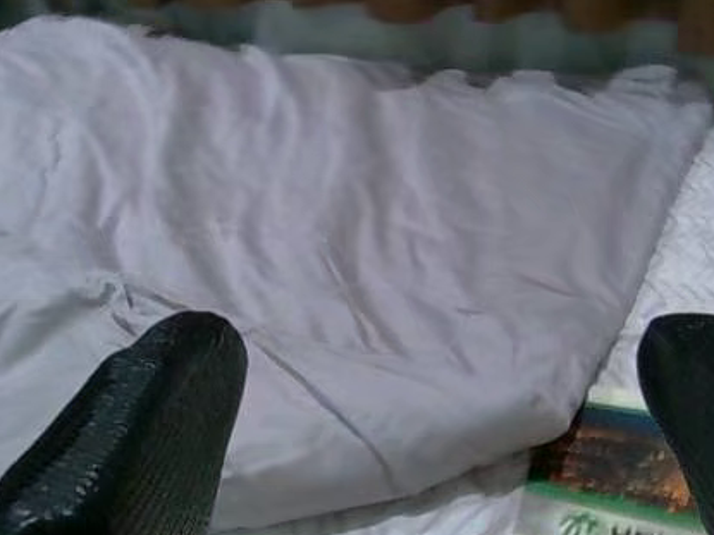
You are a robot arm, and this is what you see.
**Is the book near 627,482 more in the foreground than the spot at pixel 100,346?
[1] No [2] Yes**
2

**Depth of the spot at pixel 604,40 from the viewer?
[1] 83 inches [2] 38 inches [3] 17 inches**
2

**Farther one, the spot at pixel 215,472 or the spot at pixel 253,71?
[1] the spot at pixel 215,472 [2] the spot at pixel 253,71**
2

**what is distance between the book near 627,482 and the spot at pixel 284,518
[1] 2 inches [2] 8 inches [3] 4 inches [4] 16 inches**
2

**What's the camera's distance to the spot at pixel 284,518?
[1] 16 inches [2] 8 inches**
1

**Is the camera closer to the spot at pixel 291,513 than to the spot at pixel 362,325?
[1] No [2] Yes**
2

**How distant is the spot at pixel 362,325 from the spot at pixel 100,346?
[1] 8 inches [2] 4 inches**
1

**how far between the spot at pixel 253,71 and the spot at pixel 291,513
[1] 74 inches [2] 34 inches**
2

